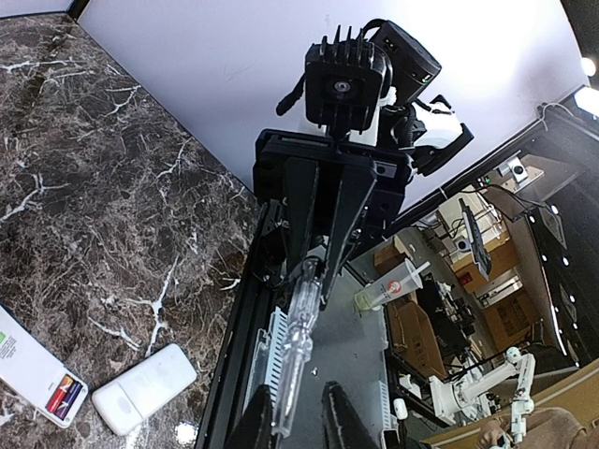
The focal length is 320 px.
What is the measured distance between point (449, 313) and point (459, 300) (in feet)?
2.53

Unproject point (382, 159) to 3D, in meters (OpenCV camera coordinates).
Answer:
(0.059, -0.043, 0.199)

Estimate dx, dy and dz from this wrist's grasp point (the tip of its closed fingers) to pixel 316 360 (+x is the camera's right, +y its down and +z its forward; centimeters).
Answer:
(4.6, 20.4, 48.5)

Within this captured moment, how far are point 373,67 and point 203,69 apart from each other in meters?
0.66

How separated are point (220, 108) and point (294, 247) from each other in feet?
2.09

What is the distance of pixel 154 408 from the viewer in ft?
0.93

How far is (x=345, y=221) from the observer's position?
0.17 m

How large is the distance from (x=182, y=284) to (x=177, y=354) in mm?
117

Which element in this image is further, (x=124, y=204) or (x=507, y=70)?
(x=507, y=70)

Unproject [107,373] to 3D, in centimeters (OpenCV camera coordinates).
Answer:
(-19.8, 15.9, 28.1)

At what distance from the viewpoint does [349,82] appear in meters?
0.14

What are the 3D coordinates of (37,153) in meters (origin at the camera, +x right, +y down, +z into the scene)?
(-0.348, -0.099, 0.338)

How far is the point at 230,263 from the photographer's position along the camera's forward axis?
1.820 feet

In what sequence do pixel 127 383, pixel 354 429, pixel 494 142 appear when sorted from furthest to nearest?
pixel 494 142 > pixel 127 383 > pixel 354 429

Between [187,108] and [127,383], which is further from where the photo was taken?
[187,108]

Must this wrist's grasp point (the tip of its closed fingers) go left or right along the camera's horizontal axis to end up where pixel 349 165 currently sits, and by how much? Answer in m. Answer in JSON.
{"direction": "right", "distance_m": 0.031}

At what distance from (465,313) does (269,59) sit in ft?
12.96

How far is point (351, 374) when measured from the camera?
0.64 m

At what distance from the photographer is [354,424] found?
0.07 metres

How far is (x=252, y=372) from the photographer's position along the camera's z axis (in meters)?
0.44

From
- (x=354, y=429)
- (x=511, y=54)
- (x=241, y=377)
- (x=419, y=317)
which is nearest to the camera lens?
(x=354, y=429)

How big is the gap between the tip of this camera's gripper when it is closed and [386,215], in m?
0.15

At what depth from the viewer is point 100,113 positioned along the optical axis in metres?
0.48

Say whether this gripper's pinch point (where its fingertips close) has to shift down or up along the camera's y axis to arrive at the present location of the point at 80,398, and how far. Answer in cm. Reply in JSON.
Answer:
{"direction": "down", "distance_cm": 11.2}

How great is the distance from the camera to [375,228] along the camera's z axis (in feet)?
0.72

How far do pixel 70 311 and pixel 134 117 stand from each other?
407 millimetres

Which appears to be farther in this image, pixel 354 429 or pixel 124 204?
pixel 124 204
